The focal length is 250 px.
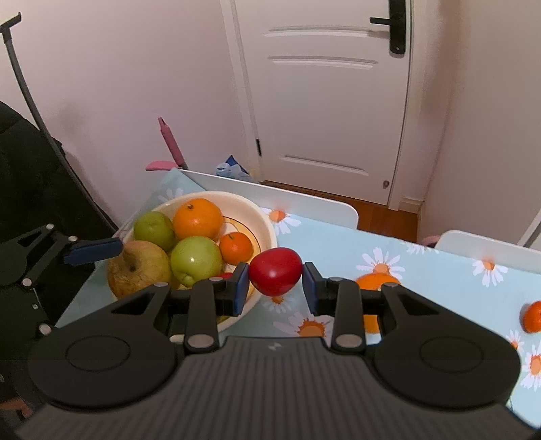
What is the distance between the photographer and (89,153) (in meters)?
0.609

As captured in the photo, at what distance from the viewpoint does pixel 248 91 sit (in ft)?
3.953

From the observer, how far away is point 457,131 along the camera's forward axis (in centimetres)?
69.3

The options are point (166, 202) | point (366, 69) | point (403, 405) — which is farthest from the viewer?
point (366, 69)

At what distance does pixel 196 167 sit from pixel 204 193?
0.829m

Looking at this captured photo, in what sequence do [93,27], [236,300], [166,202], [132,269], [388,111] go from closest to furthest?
1. [236,300]
2. [132,269]
3. [166,202]
4. [93,27]
5. [388,111]

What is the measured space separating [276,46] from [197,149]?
59.3cm

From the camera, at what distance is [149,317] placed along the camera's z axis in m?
0.063

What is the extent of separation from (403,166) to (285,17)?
88.7 cm

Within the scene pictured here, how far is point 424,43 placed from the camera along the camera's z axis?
0.684m

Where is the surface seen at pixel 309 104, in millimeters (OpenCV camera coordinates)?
(175, -489, 1123)

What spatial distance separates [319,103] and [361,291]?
114.6 cm

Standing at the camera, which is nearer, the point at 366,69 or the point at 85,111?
the point at 85,111

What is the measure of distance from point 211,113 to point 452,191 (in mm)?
1055

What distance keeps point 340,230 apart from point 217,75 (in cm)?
104.3

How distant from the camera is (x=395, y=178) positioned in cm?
118.5

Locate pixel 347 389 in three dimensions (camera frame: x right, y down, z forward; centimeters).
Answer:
(1.5, 3.7, 4.0)

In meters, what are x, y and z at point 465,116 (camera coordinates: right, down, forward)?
(0.634, -0.301, 0.613)

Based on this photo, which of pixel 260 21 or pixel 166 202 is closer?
pixel 166 202

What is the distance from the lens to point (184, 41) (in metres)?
0.809

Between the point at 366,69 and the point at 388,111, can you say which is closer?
the point at 366,69

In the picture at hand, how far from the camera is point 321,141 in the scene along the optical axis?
1.242 meters

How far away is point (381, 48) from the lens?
0.794 m
